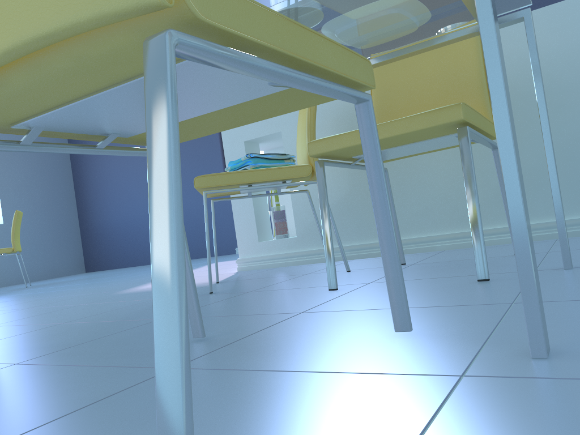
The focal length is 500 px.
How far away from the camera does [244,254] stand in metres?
2.46

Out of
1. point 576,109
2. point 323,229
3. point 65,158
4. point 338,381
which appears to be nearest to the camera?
point 338,381

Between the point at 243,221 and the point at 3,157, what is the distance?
183 inches

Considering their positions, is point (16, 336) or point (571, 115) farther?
point (571, 115)

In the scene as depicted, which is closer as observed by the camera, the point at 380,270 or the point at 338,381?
the point at 338,381

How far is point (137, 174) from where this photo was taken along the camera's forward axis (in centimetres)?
596

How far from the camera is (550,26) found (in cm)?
173

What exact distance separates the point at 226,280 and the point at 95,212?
4897 millimetres

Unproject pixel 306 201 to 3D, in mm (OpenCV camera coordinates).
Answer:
(75, -70, 2266)

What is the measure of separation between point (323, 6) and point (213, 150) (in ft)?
14.7

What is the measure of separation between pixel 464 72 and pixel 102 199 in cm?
566

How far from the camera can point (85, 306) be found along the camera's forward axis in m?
1.80

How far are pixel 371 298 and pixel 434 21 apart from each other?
63 cm

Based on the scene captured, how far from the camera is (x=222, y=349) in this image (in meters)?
0.76

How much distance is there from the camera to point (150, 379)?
650mm

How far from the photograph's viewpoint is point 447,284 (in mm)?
1079

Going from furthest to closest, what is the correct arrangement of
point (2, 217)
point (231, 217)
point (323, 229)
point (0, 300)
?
point (2, 217)
point (231, 217)
point (0, 300)
point (323, 229)

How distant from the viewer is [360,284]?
130cm

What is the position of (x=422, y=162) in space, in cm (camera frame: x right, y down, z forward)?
(52, -22, 198)

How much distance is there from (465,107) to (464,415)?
31.7 inches

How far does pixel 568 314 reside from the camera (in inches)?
26.4

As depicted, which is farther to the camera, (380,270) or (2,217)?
(2,217)

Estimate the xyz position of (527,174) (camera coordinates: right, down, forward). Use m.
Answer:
(0.85, -0.15, 1.79)
